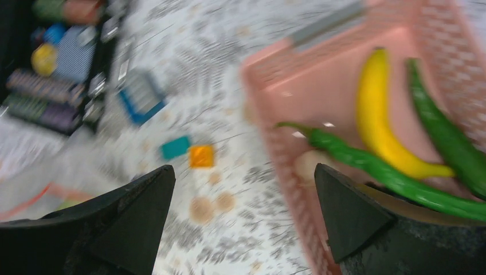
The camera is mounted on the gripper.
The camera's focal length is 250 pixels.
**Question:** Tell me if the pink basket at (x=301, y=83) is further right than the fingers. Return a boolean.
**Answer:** True

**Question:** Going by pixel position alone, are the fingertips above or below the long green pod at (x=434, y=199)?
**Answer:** Above.

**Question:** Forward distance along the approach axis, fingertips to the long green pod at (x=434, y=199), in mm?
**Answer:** Approx. 29 millimetres.

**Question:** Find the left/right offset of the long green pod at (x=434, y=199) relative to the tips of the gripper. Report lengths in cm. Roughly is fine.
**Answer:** Right: 19 centimetres.

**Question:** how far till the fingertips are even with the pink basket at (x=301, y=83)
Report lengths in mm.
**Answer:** Approx. 194 millimetres.

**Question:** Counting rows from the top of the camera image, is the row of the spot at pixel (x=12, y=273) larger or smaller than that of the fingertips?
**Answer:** Larger.

